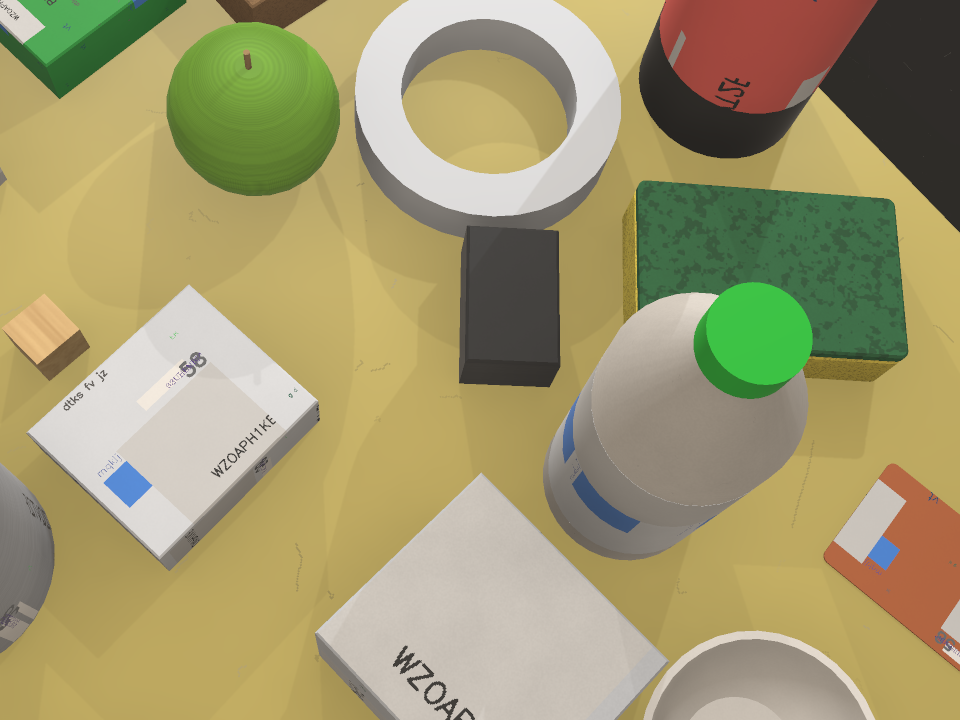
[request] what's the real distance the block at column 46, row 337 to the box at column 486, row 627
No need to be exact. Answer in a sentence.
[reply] The straight-line distance between the block at column 46, row 337 and the box at column 486, row 627 is 209 millimeters.
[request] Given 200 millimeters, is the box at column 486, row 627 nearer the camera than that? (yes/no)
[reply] no
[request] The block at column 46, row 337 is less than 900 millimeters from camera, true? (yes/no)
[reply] yes
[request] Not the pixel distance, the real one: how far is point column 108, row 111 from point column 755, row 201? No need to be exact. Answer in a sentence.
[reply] The vector from point column 108, row 111 to point column 755, row 201 has a length of 280 millimeters.
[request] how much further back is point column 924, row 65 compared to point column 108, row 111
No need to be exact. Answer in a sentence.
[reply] Compared with point column 108, row 111, point column 924, row 65 is farther from the lens by 458 millimeters.
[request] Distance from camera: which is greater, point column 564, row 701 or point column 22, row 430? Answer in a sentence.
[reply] Between point column 22, row 430 and point column 564, row 701, the one that lies farther from the camera is point column 22, row 430.
